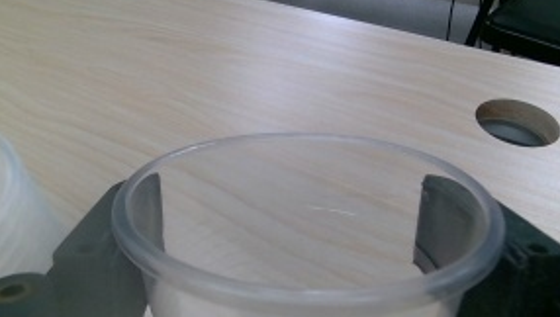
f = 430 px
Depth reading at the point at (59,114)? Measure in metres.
0.291
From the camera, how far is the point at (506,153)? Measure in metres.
0.265
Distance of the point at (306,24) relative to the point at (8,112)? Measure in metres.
0.252
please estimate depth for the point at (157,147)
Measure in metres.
0.265
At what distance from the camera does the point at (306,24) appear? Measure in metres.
0.388
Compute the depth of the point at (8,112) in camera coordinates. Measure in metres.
0.292
